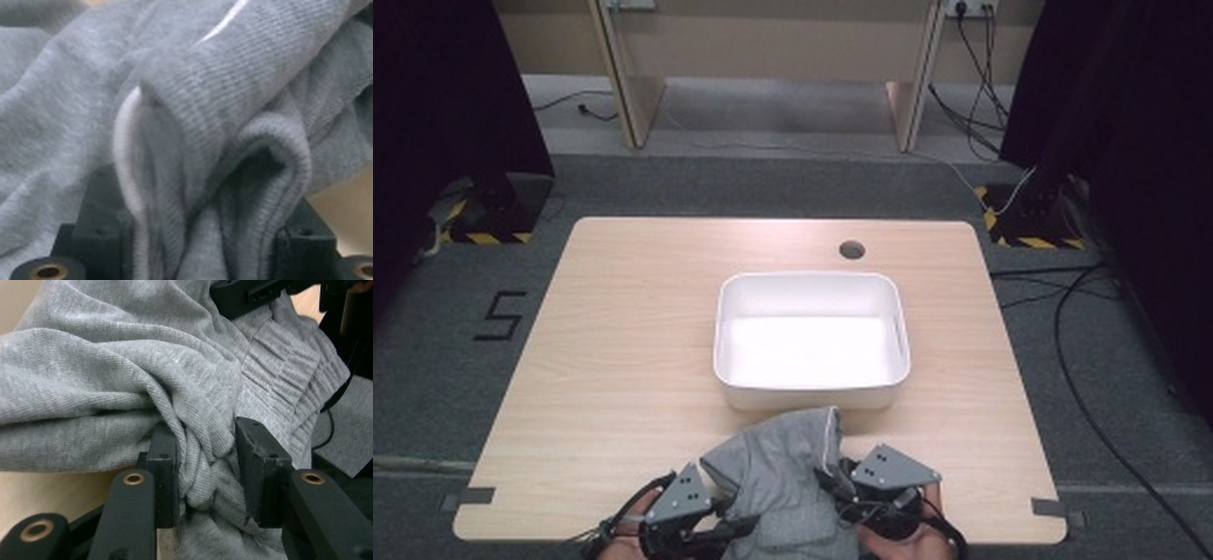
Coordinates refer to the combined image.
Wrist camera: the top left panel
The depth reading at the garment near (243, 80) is 3.1 inches.
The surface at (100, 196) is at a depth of 3.4 inches.
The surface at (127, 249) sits 3.1 inches from the camera.
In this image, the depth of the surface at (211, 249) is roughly 3.4 inches.
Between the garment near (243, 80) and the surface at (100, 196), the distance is 1.3 inches.
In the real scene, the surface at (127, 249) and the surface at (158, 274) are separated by 0.4 inches, point to point.
